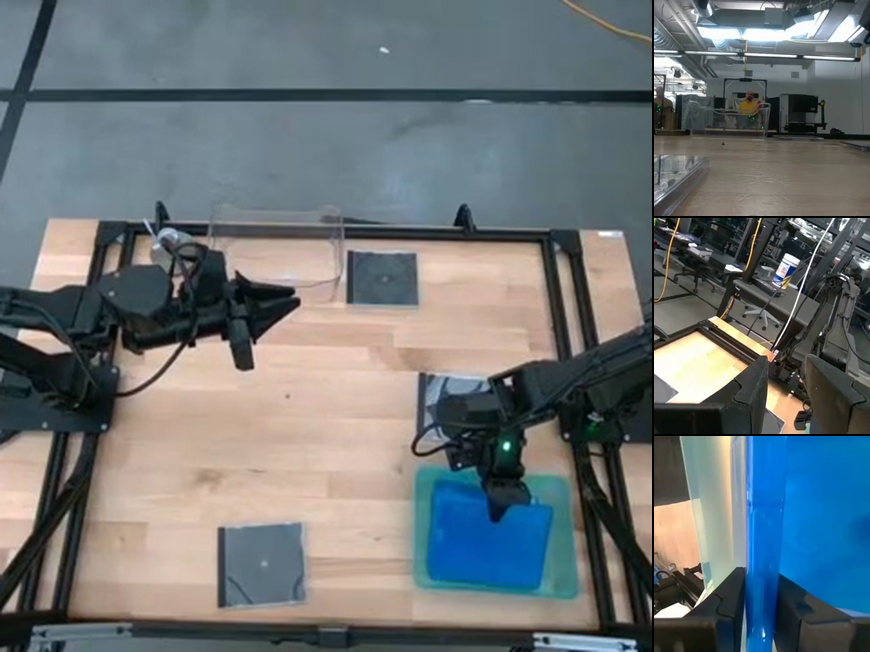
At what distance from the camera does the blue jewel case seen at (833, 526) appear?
It's roughly 6.2 inches from the lens.
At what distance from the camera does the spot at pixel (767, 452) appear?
It's roughly 2.4 inches from the lens.
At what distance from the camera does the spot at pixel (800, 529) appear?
It's roughly 6.2 inches from the lens.
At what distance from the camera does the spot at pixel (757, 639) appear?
It's roughly 3.2 inches from the lens.
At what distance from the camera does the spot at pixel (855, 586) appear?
It's roughly 6.7 inches from the lens.
